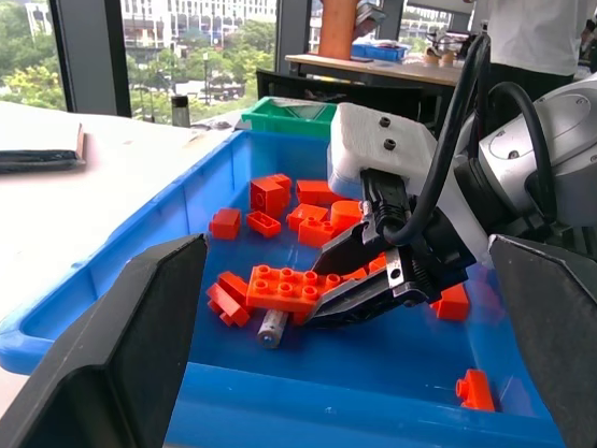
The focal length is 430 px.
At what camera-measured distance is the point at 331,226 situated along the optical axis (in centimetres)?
34.9

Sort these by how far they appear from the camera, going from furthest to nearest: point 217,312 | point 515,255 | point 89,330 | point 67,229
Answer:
point 67,229 → point 217,312 → point 515,255 → point 89,330

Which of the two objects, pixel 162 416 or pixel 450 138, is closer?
pixel 162 416

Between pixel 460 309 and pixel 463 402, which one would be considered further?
pixel 460 309

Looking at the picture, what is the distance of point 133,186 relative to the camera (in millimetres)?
465

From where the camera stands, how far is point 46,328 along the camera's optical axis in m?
0.181

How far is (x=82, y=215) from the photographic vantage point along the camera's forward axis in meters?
0.398

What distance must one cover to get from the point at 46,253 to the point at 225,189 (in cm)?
15.7

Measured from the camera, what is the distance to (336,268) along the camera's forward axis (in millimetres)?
261

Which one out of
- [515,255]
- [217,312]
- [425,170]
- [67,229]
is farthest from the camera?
[67,229]

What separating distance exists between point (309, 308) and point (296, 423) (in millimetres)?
100

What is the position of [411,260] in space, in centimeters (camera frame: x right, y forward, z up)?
(5.6, 21.0, -1.8)

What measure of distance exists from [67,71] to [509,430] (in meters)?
1.381

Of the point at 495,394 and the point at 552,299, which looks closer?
the point at 552,299

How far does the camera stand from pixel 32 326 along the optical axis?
173mm

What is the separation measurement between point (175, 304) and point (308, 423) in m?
0.091

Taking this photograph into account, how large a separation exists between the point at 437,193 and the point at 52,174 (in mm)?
474

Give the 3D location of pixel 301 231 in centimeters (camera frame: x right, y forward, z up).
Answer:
(0.3, 35.6, -0.6)

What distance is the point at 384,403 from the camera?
0.149 meters

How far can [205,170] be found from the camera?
1.182ft

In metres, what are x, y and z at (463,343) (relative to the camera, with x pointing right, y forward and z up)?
(0.101, 0.255, -0.073)

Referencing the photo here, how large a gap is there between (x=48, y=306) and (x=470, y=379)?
0.650 ft

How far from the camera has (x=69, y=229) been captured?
14.64 inches
